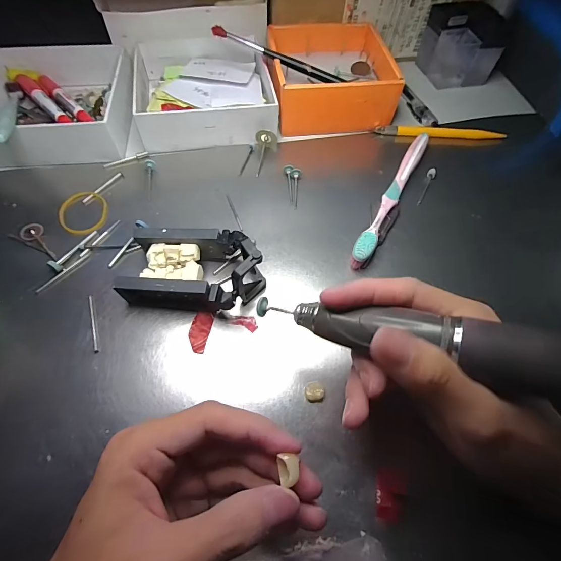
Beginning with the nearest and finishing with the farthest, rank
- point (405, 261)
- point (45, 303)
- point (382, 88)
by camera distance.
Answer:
point (405, 261)
point (382, 88)
point (45, 303)

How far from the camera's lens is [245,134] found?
1.092ft

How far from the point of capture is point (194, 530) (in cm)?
12.8

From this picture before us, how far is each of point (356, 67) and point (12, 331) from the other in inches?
17.43

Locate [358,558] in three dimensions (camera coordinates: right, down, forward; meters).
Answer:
(0.041, 0.144, 0.175)

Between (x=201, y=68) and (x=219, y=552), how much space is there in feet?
1.365

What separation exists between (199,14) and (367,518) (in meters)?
0.472

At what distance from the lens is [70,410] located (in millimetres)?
395

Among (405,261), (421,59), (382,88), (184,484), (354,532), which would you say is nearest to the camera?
(184,484)

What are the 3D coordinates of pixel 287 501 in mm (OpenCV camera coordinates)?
(3, 89, 135)

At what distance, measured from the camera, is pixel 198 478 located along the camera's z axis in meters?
0.163

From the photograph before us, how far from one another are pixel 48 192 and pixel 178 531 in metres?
0.369

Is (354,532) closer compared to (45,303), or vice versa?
(354,532)

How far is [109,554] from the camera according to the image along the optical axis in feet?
0.412

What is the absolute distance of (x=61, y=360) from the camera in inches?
15.08

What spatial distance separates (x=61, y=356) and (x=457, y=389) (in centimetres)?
40.8

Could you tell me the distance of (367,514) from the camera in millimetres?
187

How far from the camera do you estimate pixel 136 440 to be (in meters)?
0.145

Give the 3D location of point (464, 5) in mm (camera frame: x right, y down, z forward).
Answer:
(206, -307, 377)

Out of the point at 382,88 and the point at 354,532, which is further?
the point at 382,88

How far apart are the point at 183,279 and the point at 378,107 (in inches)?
10.32

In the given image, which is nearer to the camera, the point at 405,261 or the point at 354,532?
the point at 354,532

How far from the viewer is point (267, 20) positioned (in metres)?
0.381
